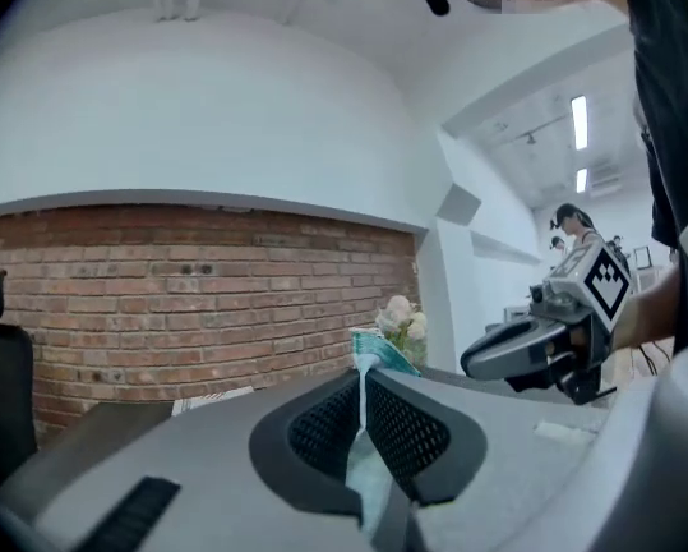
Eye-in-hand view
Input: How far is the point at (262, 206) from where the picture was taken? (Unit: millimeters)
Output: It's roughly 671 mm from the lens.
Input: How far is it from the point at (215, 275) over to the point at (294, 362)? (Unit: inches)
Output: Best guess: 17.0 in.
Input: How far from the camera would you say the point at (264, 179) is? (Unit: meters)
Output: I'd say 0.621 m.
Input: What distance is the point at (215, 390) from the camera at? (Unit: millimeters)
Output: It's roughly 555 mm from the lens.
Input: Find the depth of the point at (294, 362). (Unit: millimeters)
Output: Around 708 mm.
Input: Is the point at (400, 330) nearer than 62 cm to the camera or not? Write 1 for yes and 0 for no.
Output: 1
